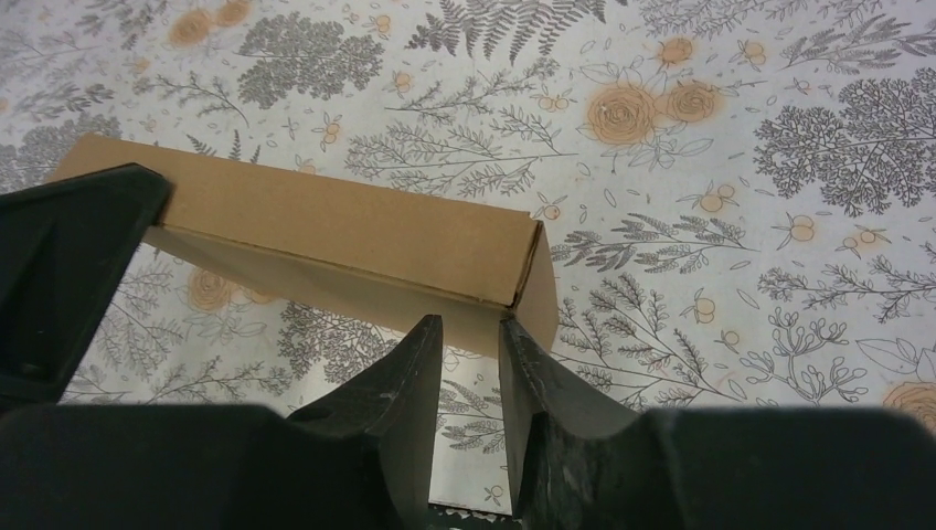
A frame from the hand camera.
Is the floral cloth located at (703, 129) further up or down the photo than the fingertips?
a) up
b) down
a)
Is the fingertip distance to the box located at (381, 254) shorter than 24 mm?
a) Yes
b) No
b)
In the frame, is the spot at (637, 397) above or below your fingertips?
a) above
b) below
b)
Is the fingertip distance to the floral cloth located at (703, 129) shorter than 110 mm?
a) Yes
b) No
b)
